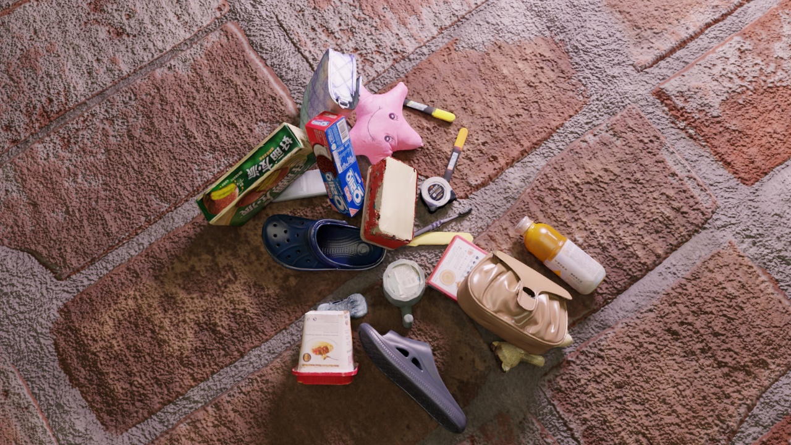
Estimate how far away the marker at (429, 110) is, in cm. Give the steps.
Edges: (403, 101), (455, 119)
Actual span across the view ≈ 11.5 cm
Apparent span = √((455 - 403)² + (119 - 101)²) = 55 px
Focal length ≈ 570 px
Distance from the camera = focal length × actual span / apparent span = 570 × 11.5 / 55 = 119.2 cm
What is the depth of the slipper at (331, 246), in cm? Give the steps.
Edges: (262, 239), (386, 250)
Actual span across the view ≈ 24.4 cm
Apparent span = √((386 - 262)² + (250 - 239)²) = 124 px
Distance from the camera = focal length × actual span / apparent span = 570 × 24.4 / 124 = 112.2 cm
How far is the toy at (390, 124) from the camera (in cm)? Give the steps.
Edges: (361, 86), (382, 159)
Actual span across the view ≈ 15.7 cm
Apparent span = √((382 - 361)² + (159 - 86)²) = 76 px
Distance from the camera = focal length × actual span / apparent span = 570 × 15.7 / 76 = 117.8 cm
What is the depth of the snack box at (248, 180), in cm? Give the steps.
Edges: (208, 221), (307, 136)
Actual span across the view ≈ 25.2 cm
Apparent span = √((307 - 208)² + (221 - 136)²) = 130 px
Distance from the camera = focal length × actual span / apparent span = 570 × 25.2 / 130 = 110.5 cm
